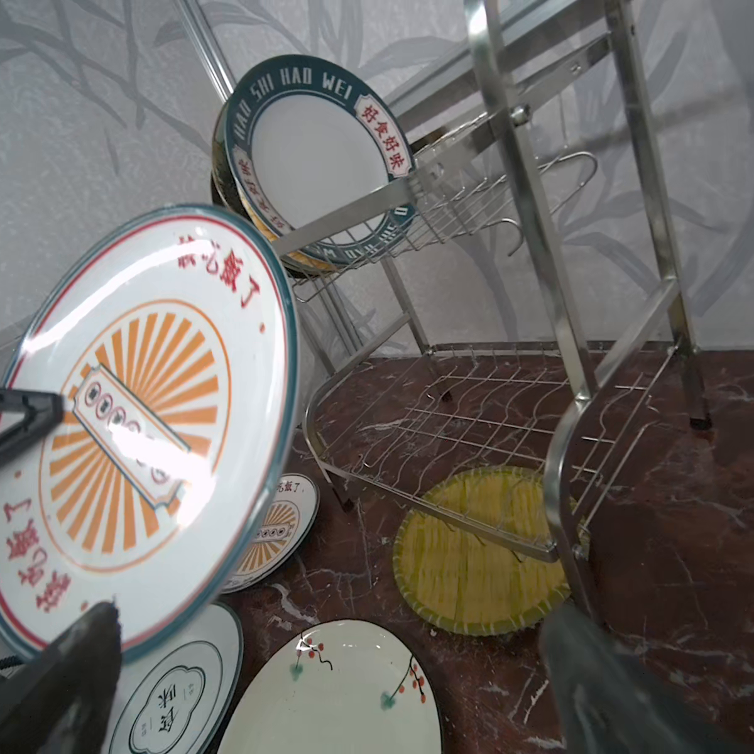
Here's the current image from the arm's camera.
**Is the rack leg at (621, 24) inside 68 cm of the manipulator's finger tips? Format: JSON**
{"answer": true}

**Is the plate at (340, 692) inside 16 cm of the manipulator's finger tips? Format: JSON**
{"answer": false}

